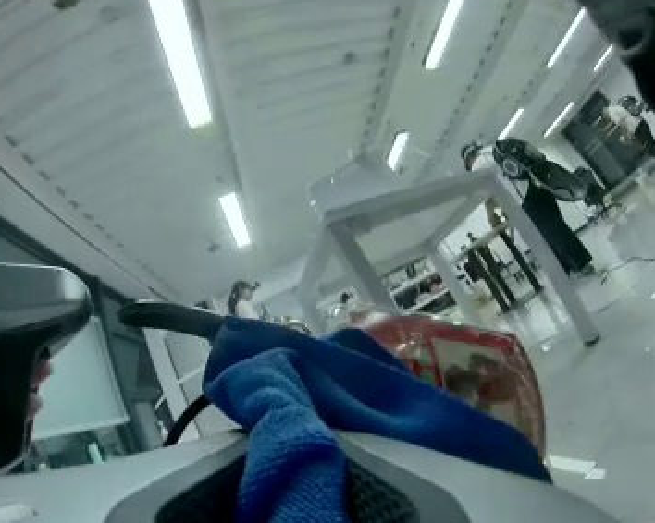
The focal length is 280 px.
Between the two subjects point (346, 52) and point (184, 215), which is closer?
point (346, 52)

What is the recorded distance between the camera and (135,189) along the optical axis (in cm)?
249.3

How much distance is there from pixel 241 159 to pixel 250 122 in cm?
39.7

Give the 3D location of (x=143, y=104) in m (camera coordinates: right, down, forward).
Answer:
(-1.452, -1.334, 1.897)

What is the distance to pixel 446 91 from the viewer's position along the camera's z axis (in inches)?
133.99

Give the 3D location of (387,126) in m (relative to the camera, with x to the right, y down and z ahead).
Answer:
(0.784, -1.740, 3.498)

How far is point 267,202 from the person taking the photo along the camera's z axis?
384.5 centimetres

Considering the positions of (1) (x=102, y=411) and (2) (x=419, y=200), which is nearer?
(2) (x=419, y=200)

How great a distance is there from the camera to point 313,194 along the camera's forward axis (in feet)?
3.187

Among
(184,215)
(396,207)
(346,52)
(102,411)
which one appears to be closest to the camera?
(396,207)

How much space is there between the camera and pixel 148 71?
171.3 cm

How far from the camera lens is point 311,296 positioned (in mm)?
1025

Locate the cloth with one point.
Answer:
(291, 438)

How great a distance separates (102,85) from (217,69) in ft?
2.880

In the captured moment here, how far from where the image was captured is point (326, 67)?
2.534 m

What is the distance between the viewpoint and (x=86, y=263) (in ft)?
8.367

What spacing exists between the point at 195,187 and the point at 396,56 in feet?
8.441

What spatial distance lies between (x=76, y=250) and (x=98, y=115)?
4.918ft
